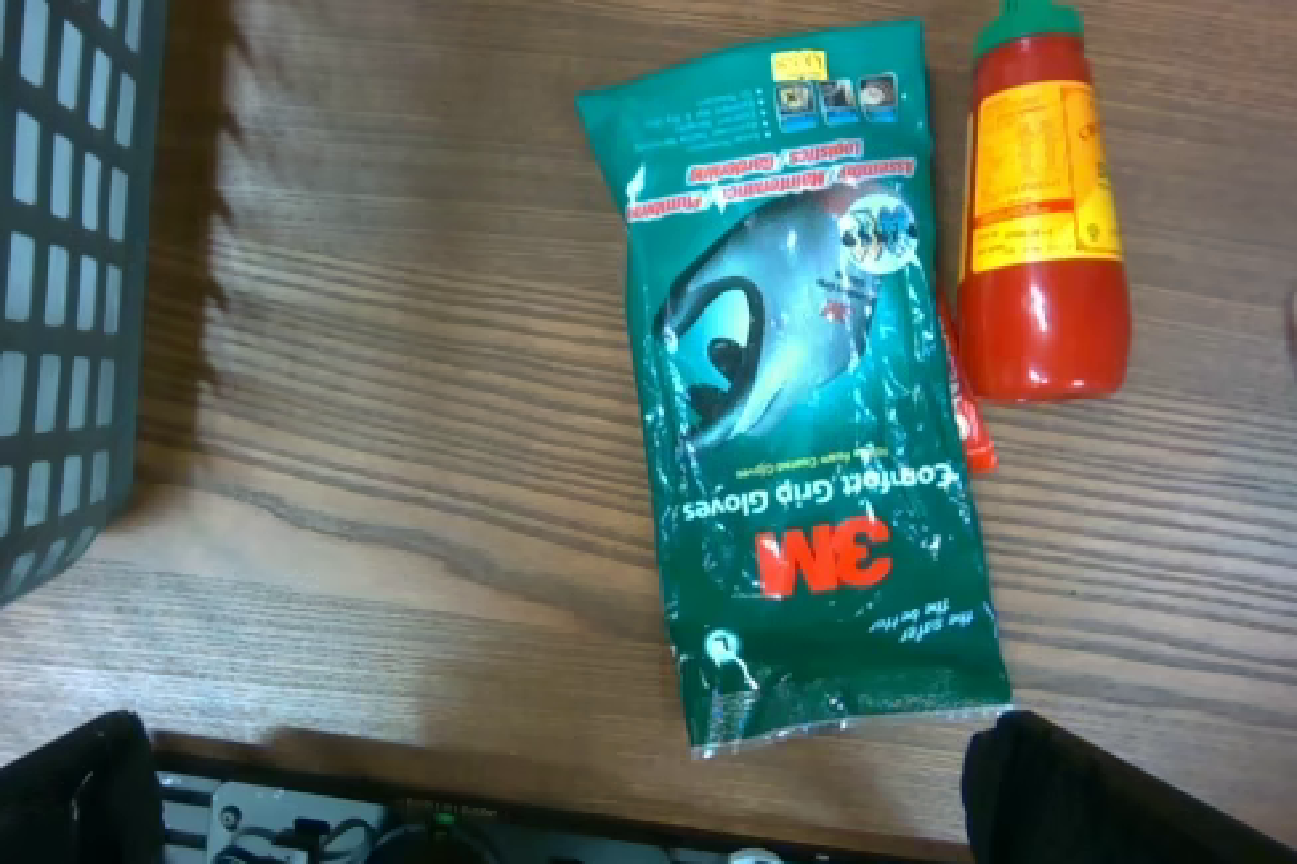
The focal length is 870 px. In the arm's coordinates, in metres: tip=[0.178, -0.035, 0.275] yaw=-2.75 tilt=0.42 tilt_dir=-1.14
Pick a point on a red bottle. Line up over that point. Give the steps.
Red bottle: at (1043, 288)
Going straight down, the gripper lands at: (587, 503)
Offset right in the image: about 0.172 m
Offset up in the image: about 0.088 m
Image right, in the arm's axes = (cos(yaw), sin(yaw)) = (cos(-2.75), sin(-2.75)) = (-0.924, -0.382)
Image up, in the arm's axes = (-sin(yaw), cos(yaw)) = (0.382, -0.924)
Move = offset right * image right + offset up * image up = 0.172 * (-0.924, -0.382) + 0.088 * (0.382, -0.924) = (-0.125, -0.147) m
Goal = tip + move = (0.178, -0.035) + (-0.125, -0.147) = (0.053, -0.182) m
Length of the move = sqrt((-0.125)^2 + (-0.147)^2) = 0.193 m
Already lined up (within 0.02 m)? 0.193 >= 0.02, so no
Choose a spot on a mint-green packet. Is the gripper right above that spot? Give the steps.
Mint-green packet: at (761, 144)
Going straight down, the gripper lands at: (587, 503)
Offset right in the image: about 0.068 m
Offset up in the image: about 0.146 m
Image right, in the arm's axes = (cos(yaw), sin(yaw)) = (cos(-2.75), sin(-2.75)) = (-0.924, -0.382)
Image up, in the arm's axes = (-sin(yaw), cos(yaw)) = (0.382, -0.924)
Move = offset right * image right + offset up * image up = 0.068 * (-0.924, -0.382) + 0.146 * (0.382, -0.924) = (-0.007, -0.161) m
Goal = tip + move = (0.178, -0.035) + (-0.007, -0.161) = (0.171, -0.196) m
Length of the move = sqrt((-0.007)^2 + (-0.161)^2) = 0.161 m
Lined up (within 0.02 m)? 0.161 >= 0.02, so no
